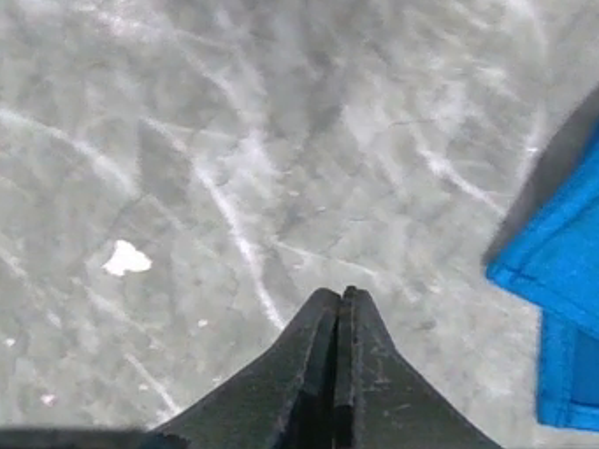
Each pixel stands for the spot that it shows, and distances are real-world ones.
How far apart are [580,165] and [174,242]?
10.6 centimetres

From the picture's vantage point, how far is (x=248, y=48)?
174 mm

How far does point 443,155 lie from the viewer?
0.586ft

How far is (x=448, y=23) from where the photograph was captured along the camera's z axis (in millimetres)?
163

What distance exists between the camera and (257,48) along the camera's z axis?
17.4 centimetres

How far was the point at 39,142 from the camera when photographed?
0.198 metres

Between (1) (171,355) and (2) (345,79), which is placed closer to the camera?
(2) (345,79)

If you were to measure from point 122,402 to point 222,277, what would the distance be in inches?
2.40

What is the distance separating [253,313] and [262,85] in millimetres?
67

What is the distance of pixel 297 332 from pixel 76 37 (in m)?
0.103

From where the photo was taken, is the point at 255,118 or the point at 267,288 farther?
the point at 267,288

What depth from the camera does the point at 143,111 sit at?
188 millimetres

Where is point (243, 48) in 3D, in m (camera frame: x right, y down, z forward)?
(-0.012, -0.040, 0.175)

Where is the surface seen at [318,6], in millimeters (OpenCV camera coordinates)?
(5, -48, 166)

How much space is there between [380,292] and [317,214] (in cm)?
2.8

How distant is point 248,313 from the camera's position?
0.699 ft

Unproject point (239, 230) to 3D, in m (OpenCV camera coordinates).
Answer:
(-0.015, 0.002, 0.200)

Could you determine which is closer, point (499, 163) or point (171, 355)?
point (499, 163)

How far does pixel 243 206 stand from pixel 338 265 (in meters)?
0.029

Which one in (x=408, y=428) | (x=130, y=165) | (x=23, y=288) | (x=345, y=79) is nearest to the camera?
(x=408, y=428)

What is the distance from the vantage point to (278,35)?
0.563 ft

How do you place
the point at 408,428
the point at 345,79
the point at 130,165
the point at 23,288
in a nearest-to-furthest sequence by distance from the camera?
the point at 408,428 → the point at 345,79 → the point at 130,165 → the point at 23,288

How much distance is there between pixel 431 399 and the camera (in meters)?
0.089
